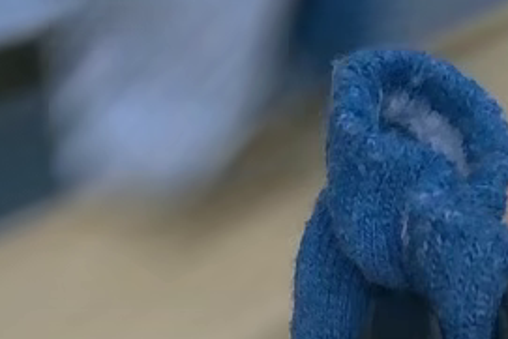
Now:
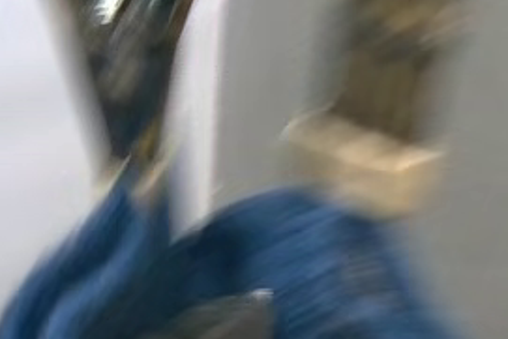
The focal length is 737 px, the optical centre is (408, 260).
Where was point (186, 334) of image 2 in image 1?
on the gripper
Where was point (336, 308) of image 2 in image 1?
moved
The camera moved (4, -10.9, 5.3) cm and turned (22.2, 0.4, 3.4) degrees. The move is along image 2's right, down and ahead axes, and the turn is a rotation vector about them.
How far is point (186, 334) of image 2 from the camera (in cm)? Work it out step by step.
In image 1: it moves with the camera, so can't triangulate
Depth ≈ 9.0 cm
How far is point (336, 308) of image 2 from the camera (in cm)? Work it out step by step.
In image 1: it moved, so can't triangulate
Depth ≈ 11.4 cm
